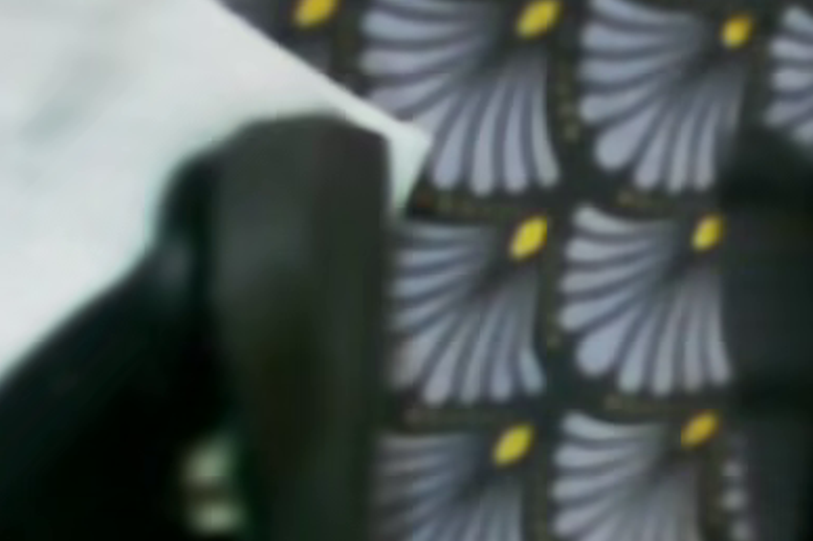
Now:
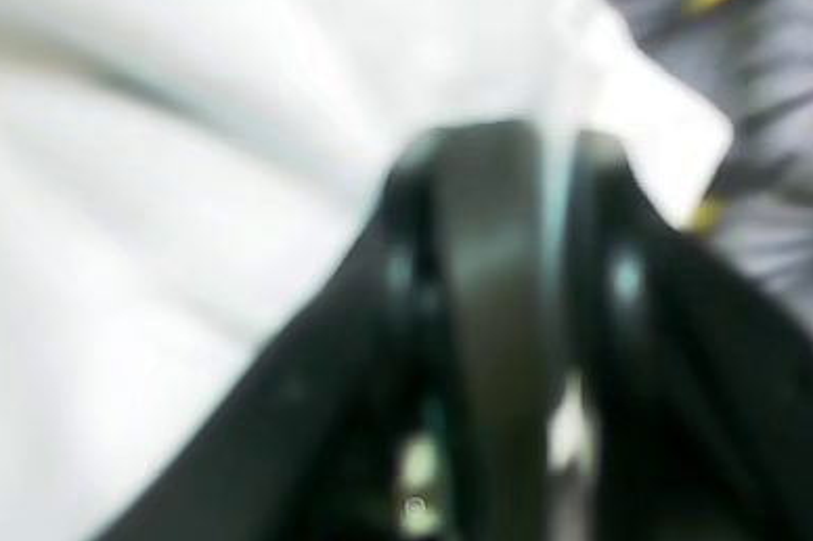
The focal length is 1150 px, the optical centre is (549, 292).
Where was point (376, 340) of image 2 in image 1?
on the gripper
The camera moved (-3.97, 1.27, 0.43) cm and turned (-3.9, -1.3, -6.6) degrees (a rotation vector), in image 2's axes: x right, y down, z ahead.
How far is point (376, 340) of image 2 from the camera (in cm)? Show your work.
Match in image 1: it moves with the camera, so can't triangulate
Estimated depth ~ 9.0 cm
